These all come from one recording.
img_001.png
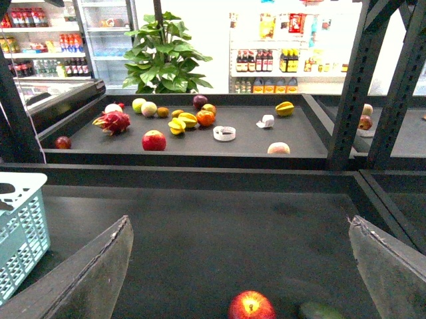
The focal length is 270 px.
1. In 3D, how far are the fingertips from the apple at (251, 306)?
About 409 millimetres
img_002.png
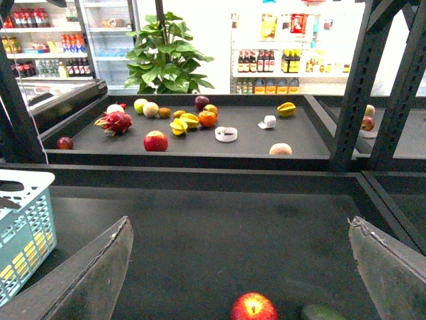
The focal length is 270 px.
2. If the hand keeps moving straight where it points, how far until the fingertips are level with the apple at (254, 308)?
About 183 millimetres
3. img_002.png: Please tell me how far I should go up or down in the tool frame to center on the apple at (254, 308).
Down by 359 millimetres
